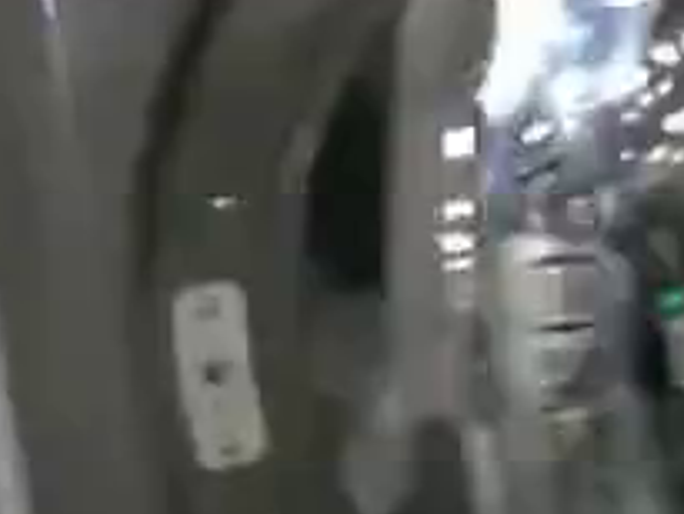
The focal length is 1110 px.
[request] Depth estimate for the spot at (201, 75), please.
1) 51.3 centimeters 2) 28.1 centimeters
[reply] 1
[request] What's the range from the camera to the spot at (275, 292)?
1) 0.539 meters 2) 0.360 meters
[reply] 1
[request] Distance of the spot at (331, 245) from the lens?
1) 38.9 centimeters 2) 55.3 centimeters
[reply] 2
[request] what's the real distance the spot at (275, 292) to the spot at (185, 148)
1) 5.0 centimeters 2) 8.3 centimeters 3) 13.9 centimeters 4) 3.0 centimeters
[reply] 2
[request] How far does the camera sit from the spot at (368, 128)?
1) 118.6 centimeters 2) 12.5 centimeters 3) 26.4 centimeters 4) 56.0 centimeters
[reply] 4
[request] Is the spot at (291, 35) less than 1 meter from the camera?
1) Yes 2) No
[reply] 1
